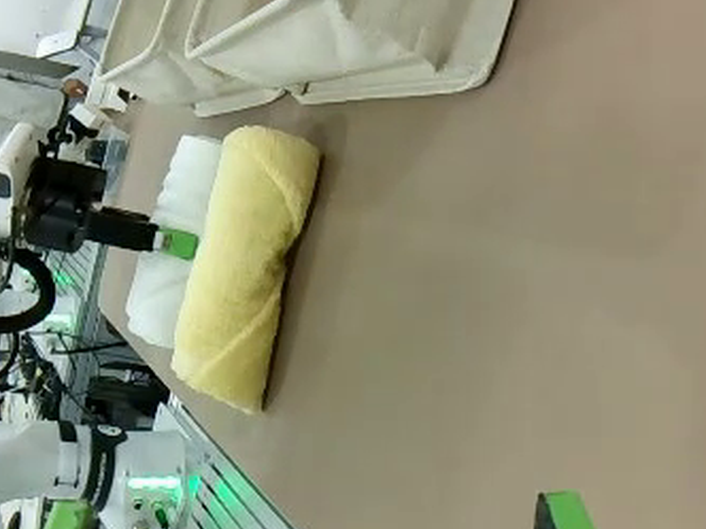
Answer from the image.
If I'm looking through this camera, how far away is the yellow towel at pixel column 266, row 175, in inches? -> 22.8 in from the camera.
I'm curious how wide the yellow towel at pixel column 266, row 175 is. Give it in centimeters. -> Best guess: 7.2 cm.
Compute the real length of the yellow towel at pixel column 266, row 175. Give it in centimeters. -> I'd say 21.2 cm.
